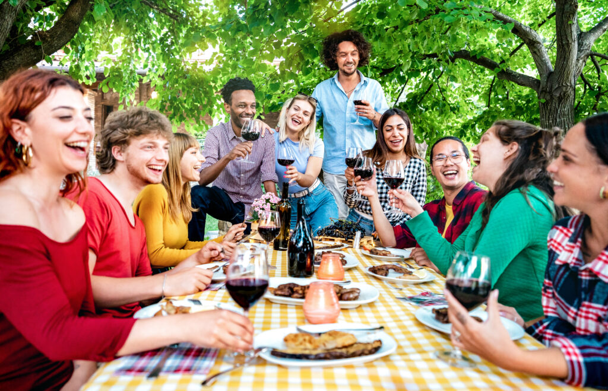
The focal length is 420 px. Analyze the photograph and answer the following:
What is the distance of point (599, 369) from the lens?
0.92 meters

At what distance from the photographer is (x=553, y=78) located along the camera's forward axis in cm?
573

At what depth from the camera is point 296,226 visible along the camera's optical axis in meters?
1.88

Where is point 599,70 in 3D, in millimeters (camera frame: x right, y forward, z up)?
(4482, 6363, 1888)

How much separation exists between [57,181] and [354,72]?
12.5 feet

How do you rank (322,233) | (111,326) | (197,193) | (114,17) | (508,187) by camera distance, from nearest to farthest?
1. (111,326)
2. (508,187)
3. (322,233)
4. (197,193)
5. (114,17)

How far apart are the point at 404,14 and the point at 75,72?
5035 millimetres

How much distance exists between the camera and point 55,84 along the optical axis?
3.86ft

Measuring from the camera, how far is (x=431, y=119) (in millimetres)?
7055

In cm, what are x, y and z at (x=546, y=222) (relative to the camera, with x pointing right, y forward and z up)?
(101, 175, -11)

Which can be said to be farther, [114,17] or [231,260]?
[114,17]

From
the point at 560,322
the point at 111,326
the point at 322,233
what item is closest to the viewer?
the point at 111,326

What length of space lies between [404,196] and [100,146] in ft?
5.11

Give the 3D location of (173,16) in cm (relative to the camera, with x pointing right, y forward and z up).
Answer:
(-206, 661, 282)

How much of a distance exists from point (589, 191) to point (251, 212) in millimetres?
2464

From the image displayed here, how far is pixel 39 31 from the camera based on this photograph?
5.46 m

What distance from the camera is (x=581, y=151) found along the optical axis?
1224 millimetres

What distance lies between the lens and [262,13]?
4141 mm

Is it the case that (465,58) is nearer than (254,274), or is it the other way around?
(254,274)

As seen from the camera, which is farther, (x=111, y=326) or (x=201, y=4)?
(x=201, y=4)

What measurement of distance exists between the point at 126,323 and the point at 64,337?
13 cm

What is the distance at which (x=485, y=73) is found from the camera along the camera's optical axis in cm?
887

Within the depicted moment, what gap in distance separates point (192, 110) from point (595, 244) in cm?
659
